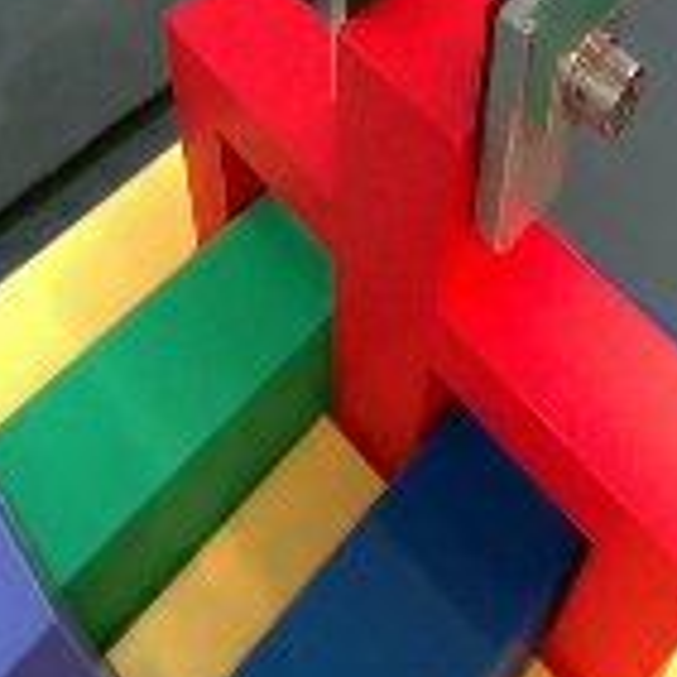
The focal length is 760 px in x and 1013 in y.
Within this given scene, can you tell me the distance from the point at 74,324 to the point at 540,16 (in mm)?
169

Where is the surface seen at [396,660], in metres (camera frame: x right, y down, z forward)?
(0.012, 0.047, 0.150)

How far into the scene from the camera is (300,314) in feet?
0.628

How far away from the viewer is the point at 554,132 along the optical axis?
12.0cm

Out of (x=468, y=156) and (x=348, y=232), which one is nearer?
(x=468, y=156)

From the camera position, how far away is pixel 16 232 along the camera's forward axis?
1.065ft

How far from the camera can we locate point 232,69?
17.9 cm

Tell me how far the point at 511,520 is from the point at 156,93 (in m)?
0.260

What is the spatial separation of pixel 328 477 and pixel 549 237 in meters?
0.079

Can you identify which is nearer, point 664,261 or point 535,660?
point 535,660

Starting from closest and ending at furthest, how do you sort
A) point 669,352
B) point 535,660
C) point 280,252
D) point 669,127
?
point 669,352 < point 535,660 < point 280,252 < point 669,127

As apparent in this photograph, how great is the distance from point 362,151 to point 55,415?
0.299 ft

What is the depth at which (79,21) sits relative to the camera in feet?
1.081

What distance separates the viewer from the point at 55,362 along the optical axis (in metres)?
0.223

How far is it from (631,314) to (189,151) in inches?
4.96

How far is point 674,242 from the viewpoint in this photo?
30.0 cm

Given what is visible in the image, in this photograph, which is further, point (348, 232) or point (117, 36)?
point (117, 36)

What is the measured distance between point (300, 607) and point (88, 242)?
13.0cm

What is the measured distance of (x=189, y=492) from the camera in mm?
182

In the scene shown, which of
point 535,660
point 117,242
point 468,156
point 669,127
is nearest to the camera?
point 468,156

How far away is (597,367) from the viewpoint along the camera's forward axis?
0.141 meters

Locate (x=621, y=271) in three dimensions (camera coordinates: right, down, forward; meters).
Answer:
(0.114, -0.020, 0.295)

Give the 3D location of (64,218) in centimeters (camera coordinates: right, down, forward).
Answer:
(-11.6, -3.9, 32.6)
